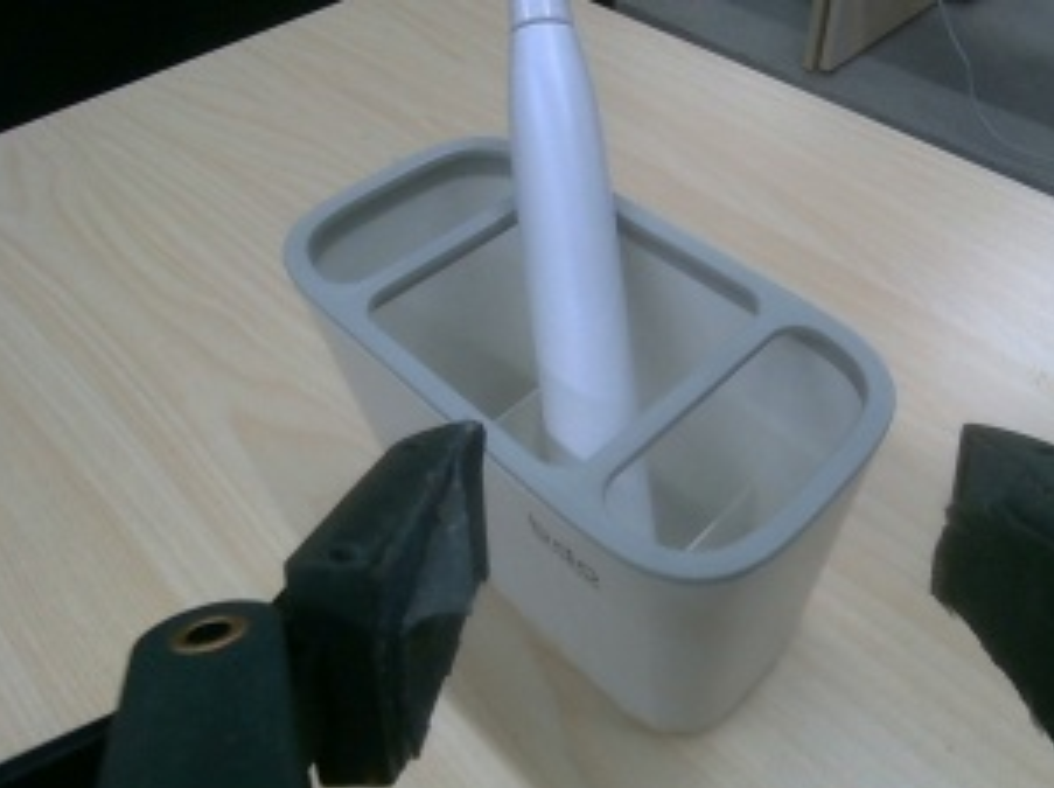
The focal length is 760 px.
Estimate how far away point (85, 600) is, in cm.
24.9
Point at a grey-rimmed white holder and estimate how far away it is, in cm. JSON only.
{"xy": [677, 614], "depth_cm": 14.6}
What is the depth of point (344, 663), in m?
0.067
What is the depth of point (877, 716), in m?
0.228
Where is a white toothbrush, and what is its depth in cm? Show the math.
Position in the image: (565, 229)
Endpoints: (523, 234), (613, 222)
Span in pixels = √((613 - 523)² + (234 - 222)²) = 91 px
True span ≈ 2.2 cm
Distance from the camera = focal length · true span / span in pixels = 760 · 2.2 / 91 = 18.4 cm
